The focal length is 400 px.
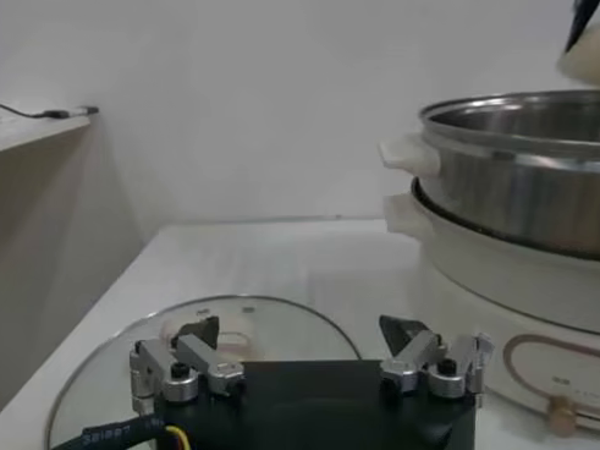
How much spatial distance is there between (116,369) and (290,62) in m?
0.497

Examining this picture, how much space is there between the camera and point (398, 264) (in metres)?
0.566

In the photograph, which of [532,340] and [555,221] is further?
[532,340]

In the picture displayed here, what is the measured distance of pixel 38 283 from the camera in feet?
2.592

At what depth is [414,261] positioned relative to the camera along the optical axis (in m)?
0.574

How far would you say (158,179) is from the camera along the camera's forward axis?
28.00 inches

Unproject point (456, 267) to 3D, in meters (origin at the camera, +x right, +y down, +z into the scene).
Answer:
(0.132, 0.036, 0.346)

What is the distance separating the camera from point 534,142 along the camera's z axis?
25.8 cm

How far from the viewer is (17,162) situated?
697 mm

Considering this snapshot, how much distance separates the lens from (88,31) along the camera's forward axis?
2.039ft

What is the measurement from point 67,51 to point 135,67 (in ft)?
0.370

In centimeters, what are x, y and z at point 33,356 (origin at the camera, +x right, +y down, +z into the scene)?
(-59.8, 29.4, 86.0)

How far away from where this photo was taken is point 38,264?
77.4 centimetres

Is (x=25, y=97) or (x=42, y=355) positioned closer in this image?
(x=25, y=97)

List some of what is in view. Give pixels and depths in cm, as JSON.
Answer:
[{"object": "steamer", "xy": [545, 184], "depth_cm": 26.2}]

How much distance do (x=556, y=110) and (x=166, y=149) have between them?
0.567 metres

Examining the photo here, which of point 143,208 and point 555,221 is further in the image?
point 143,208

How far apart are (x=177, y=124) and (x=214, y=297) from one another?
33.3 cm
